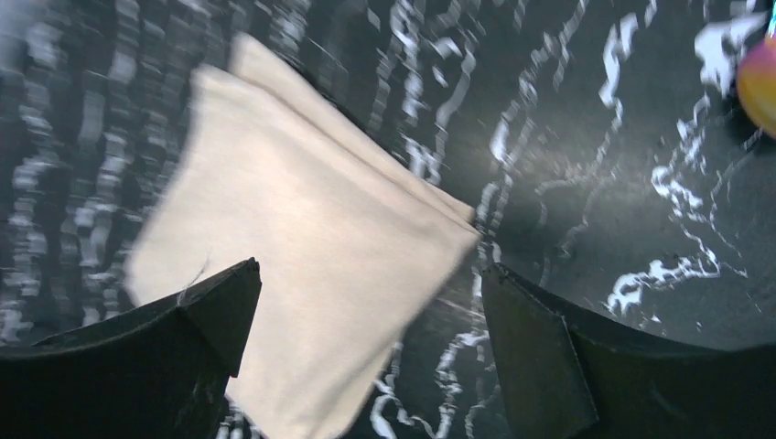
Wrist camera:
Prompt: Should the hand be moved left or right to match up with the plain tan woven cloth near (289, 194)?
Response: Left.

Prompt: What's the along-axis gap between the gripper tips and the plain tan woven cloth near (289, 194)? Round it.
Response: 5 in.

